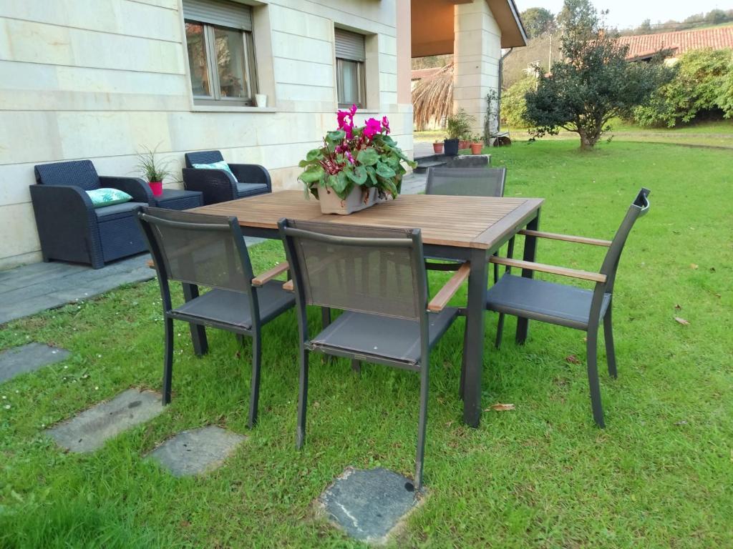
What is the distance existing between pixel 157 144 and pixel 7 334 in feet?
10.1

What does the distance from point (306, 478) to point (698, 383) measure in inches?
70.5

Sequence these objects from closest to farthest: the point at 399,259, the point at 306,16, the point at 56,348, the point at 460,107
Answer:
the point at 399,259 < the point at 56,348 < the point at 306,16 < the point at 460,107

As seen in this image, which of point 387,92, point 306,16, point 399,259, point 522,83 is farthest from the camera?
point 522,83

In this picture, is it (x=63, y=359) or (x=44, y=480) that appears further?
(x=63, y=359)

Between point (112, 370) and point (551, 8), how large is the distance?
61.1m

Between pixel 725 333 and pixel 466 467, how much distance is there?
1.89 metres

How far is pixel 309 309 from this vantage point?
3.14 metres

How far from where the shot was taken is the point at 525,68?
30.0m

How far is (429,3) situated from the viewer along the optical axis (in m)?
14.0

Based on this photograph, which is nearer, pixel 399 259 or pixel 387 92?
pixel 399 259

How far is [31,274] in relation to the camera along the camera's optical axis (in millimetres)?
4117

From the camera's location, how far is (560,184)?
8.02 meters

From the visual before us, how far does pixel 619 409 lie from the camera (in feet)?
6.83

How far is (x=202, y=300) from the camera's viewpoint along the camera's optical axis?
230 centimetres

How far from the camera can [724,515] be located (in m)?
1.53

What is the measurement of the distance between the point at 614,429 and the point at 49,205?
4443 mm

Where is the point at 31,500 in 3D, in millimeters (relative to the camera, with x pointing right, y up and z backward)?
(-1046, -706, -1567)

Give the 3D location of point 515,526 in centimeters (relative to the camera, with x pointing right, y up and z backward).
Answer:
(44, -76, -150)

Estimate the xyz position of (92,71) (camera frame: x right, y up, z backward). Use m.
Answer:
(-2.57, 1.91, -4.70)

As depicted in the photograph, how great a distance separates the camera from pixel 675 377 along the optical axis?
7.54 ft

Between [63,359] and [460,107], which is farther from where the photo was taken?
[460,107]

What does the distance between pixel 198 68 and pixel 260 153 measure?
50.7 inches
